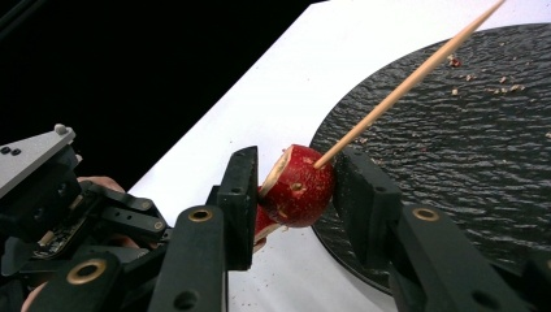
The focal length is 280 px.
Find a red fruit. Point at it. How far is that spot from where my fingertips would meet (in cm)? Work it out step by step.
Where the fingertips would meet: at (297, 172), depth: about 11.2 cm
Red fruit: at (295, 193), depth: about 9.5 cm
Ahead = object depth - fingertip depth = 9.5 - 11.2 = -1.7 cm
Right of the fingertips: about -0.2 cm
Down from the fingertips: about 0.6 cm
Straight-line distance = sqrt(ahead^2 + right^2 + down^2) = sqrt((-1.7)^2 + (-0.2)^2 + 0.6^2) = 1.8 cm
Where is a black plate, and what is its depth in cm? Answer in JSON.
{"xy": [458, 144], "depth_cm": 18.3}
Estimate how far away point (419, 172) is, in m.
0.188
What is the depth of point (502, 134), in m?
0.170
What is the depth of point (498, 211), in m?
0.146
